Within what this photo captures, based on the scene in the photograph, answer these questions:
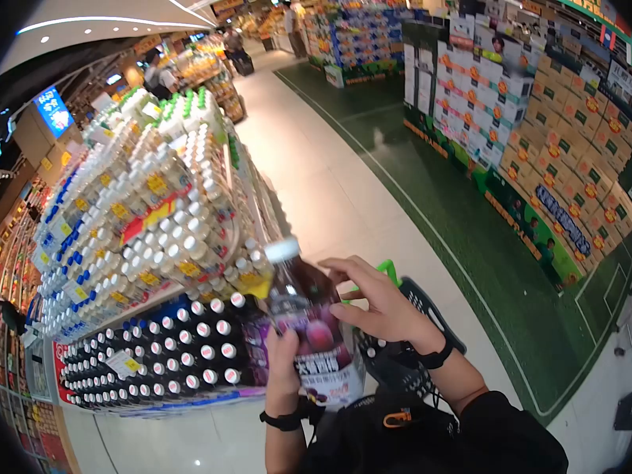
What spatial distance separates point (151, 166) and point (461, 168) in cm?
248.8

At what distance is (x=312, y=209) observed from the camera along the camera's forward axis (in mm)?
2176

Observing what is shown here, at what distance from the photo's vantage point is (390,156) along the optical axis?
8.115 feet

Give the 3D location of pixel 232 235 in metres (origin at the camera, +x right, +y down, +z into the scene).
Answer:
(-0.295, -0.005, 0.820)

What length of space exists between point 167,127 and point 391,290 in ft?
4.211

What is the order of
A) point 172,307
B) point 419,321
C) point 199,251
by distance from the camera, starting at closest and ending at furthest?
point 419,321 → point 199,251 → point 172,307

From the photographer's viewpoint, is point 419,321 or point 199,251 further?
point 199,251

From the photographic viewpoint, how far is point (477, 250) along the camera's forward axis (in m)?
1.675

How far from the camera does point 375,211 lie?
6.923ft

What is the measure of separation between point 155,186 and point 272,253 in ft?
2.096

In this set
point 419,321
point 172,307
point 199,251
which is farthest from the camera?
point 172,307

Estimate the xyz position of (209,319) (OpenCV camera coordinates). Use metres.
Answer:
(-0.358, 0.273, 0.718)

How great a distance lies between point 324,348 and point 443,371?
226 mm

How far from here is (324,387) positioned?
0.841ft

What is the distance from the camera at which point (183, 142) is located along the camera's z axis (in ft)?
3.297

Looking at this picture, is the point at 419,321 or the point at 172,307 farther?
the point at 172,307

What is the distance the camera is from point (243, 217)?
103.3cm

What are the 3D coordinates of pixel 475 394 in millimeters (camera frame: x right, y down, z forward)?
(264, 265, 274)

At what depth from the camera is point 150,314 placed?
96.3 cm

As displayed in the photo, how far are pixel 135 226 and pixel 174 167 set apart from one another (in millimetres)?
312

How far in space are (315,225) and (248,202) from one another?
873 millimetres

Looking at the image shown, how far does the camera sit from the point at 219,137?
118.2 centimetres
